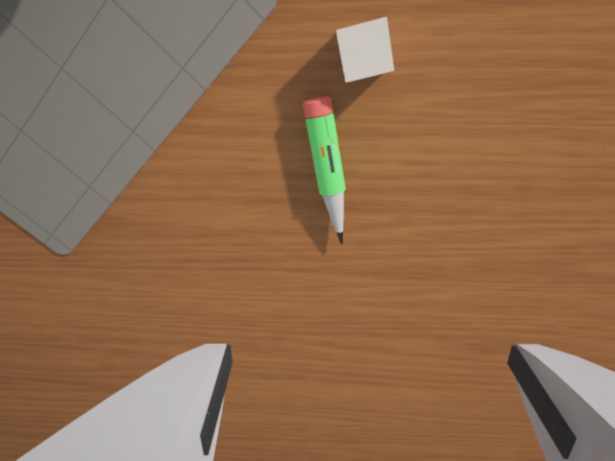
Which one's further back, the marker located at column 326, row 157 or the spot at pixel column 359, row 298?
the spot at pixel column 359, row 298

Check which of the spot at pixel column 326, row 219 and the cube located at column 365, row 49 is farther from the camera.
the spot at pixel column 326, row 219

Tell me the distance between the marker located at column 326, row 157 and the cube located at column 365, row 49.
2.5in

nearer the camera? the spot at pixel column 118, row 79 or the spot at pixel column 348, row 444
the spot at pixel column 118, row 79

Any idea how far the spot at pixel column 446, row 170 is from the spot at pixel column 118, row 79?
8.3in

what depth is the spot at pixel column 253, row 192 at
10.5in

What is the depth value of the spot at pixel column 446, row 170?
9.9in

